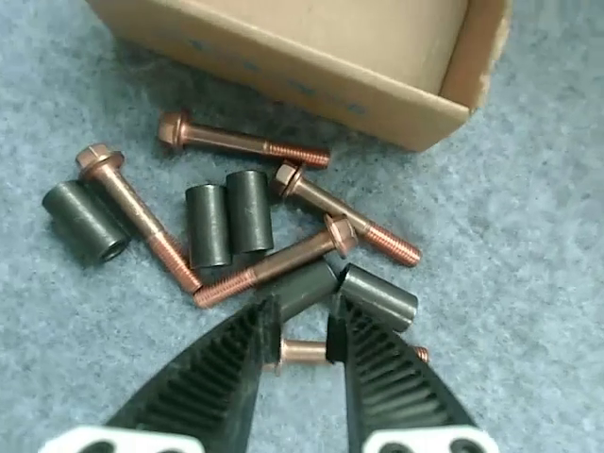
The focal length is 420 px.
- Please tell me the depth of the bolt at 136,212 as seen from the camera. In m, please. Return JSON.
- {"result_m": 0.183}
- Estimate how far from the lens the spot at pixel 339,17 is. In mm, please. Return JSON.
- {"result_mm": 203}
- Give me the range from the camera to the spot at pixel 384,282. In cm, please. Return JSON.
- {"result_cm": 18.5}
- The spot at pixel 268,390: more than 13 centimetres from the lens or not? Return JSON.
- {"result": true}
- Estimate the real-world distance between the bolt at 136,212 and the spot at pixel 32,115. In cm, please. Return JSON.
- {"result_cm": 6.8}
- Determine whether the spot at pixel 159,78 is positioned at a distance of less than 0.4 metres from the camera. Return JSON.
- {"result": true}
